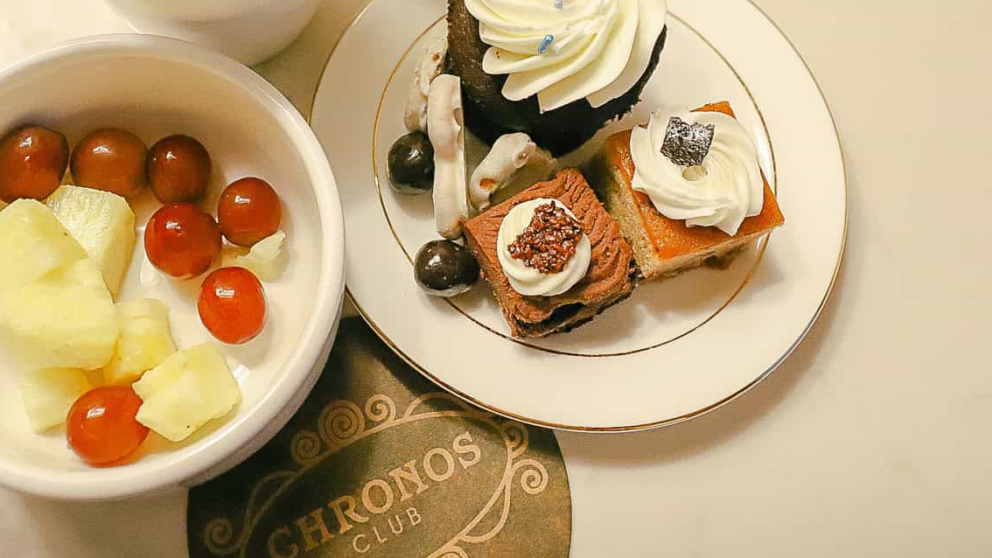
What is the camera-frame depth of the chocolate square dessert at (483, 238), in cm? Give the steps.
Edge pixels: (519, 192), (587, 322)
Physical span parallel to the image plane: about 3.8 cm
Span in pixels = sqrt((587 - 519)^2 + (322 - 192)^2) = 147 px
Focal length: about 1060 px
Distance = focal length * physical span / span in pixels = 1060 * 3.8 / 147 = 27.4 cm
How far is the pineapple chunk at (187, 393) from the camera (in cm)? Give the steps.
Edge pixels: (136, 419), (230, 368)
Physical span parallel to the image plane: about 2.5 cm
Span in pixels = sqrt((230 - 136)^2 + (419 - 368)^2) = 107 px
Distance = focal length * physical span / span in pixels = 1060 * 2.5 / 107 = 24.8 cm
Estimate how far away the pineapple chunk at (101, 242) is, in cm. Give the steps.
Edge pixels: (50, 196), (120, 292)
Physical span parallel to the image plane: about 3.1 cm
Span in pixels = sqrt((120 - 50)^2 + (292 - 196)^2) = 119 px
Distance = focal length * physical span / span in pixels = 1060 * 3.1 / 119 = 27.6 cm
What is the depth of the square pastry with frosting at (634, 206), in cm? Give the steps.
Edge pixels: (602, 203), (758, 145)
Physical span parallel to the image plane: about 4.3 cm
Span in pixels = sqrt((758 - 602)^2 + (203 - 145)^2) = 166 px
Distance = focal length * physical span / span in pixels = 1060 * 4.3 / 166 = 27.5 cm
